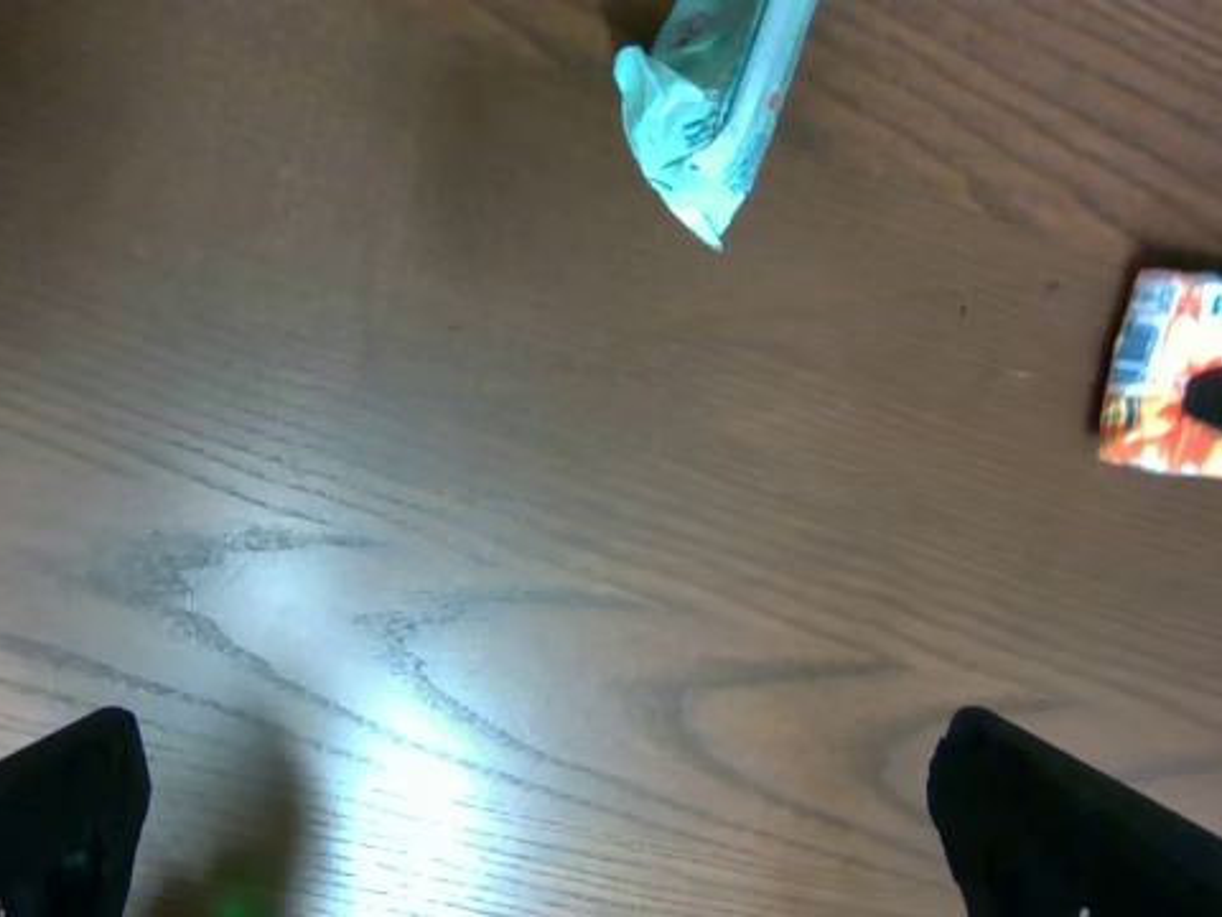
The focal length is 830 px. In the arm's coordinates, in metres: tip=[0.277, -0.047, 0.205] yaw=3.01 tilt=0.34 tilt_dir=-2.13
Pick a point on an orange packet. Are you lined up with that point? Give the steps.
Orange packet: pixel (1205, 319)
Spot straight below the gripper: (450, 466)
Error right in the image ~ 0.288 m
Error up in the image ~ 0.058 m
Image right, in the arm's axes = (cos(yaw), sin(yaw)) = (cos(3.01), sin(3.01)) = (-0.991, 0.131)
Image up, in the arm's axes = (-sin(yaw), cos(yaw)) = (-0.131, -0.991)
Move = error right * image right + error up * image up = 0.288 * (-0.991, 0.131) + 0.058 * (-0.131, -0.991) = (-0.293, -0.020) m
New position = tip + move = (0.277, -0.047) + (-0.293, -0.020) = (-0.016, -0.067) m
Distance to move = sqrt((-0.293)**2 + (-0.020)**2) = 0.294 m
Lined up (within 0.02 m)? 0.294 >= 0.02, so no
